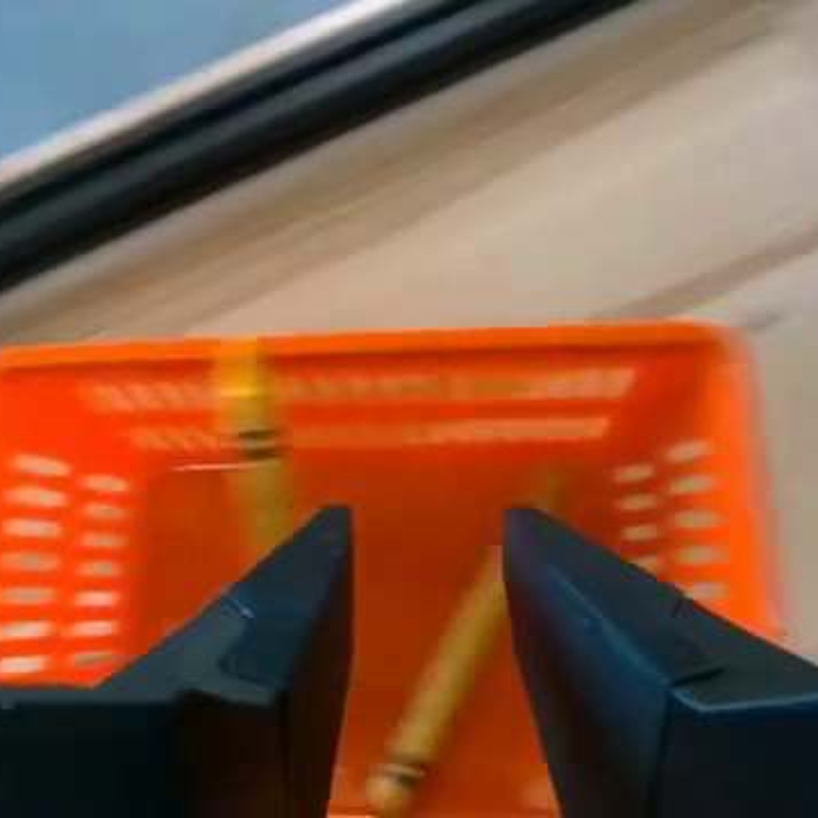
| gripper tip distance to the yellow crayon at (441, 678) | 75 millimetres. |
